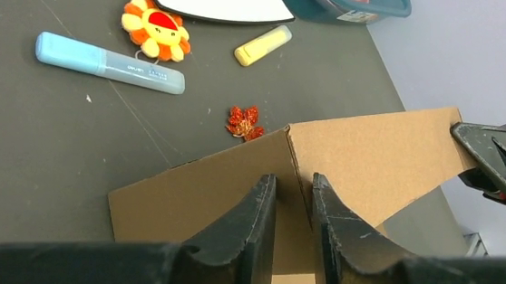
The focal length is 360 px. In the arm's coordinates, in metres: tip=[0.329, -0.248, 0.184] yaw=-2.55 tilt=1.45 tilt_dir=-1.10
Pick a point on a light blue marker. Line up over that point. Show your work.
Light blue marker: at (58, 51)
Going straight down, the gripper lands at: (291, 183)
Offset right in the image: about -0.092 m
Offset up in the image: about 0.126 m
Image right, in the arm's axes = (cos(yaw), sin(yaw)) = (cos(-2.55), sin(-2.55)) = (-0.830, -0.558)
Image up, in the arm's axes = (-sin(yaw), cos(yaw)) = (0.558, -0.830)
Move = offset right * image right + offset up * image up = -0.092 * (-0.830, -0.558) + 0.126 * (0.558, -0.830) = (0.147, -0.053) m
Goal = tip + move = (0.329, -0.248) + (0.147, -0.053) = (0.476, -0.301) m
Length of the move = sqrt(0.147^2 + (-0.053)^2) = 0.156 m
Lined up before the move (within 0.02 m)? 0.156 >= 0.02, so no
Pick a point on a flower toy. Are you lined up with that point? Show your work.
Flower toy: at (156, 31)
Going straight down, the gripper lands at: (291, 183)
Offset right in the image: about -0.031 m
Offset up in the image: about 0.189 m
Image right, in the arm's axes = (cos(yaw), sin(yaw)) = (cos(-2.55), sin(-2.55)) = (-0.830, -0.558)
Image up, in the arm's axes = (-sin(yaw), cos(yaw)) = (0.558, -0.830)
Move = offset right * image right + offset up * image up = -0.031 * (-0.830, -0.558) + 0.189 * (0.558, -0.830) = (0.131, -0.140) m
Goal = tip + move = (0.329, -0.248) + (0.131, -0.140) = (0.460, -0.388) m
Length of the move = sqrt(0.131^2 + (-0.140)^2) = 0.192 m
Lined up (within 0.02 m)? 0.192 >= 0.02, so no
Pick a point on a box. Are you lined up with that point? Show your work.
Box: at (404, 153)
Going straight down, the gripper lands at: (291, 183)
Offset right in the image: about 0.098 m
Offset up in the image: about 0.049 m
Image right, in the arm's axes = (cos(yaw), sin(yaw)) = (cos(-2.55), sin(-2.55)) = (-0.830, -0.558)
Image up, in the arm's axes = (-sin(yaw), cos(yaw)) = (0.558, -0.830)
Move = offset right * image right + offset up * image up = 0.098 * (-0.830, -0.558) + 0.049 * (0.558, -0.830) = (-0.054, -0.095) m
Goal = tip + move = (0.329, -0.248) + (-0.054, -0.095) = (0.275, -0.343) m
Length of the move = sqrt((-0.054)^2 + (-0.095)^2) = 0.109 m
Lined up (within 0.02 m)? 0.109 >= 0.02, so no
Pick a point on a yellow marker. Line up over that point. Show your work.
Yellow marker: at (261, 46)
Going straight down, the gripper lands at: (291, 183)
Offset right in the image: about 0.092 m (as if seen from straight overhead; perspective puts the point's pixel left of the landing spot)
Offset up in the image: about 0.257 m
Image right, in the arm's axes = (cos(yaw), sin(yaw)) = (cos(-2.55), sin(-2.55)) = (-0.830, -0.558)
Image up, in the arm's axes = (-sin(yaw), cos(yaw)) = (0.558, -0.830)
Move = offset right * image right + offset up * image up = 0.092 * (-0.830, -0.558) + 0.257 * (0.558, -0.830) = (0.067, -0.265) m
Goal = tip + move = (0.329, -0.248) + (0.067, -0.265) = (0.396, -0.513) m
Length of the move = sqrt(0.067^2 + (-0.265)^2) = 0.273 m
Lined up before the move (within 0.02 m)? 0.273 >= 0.02, so no
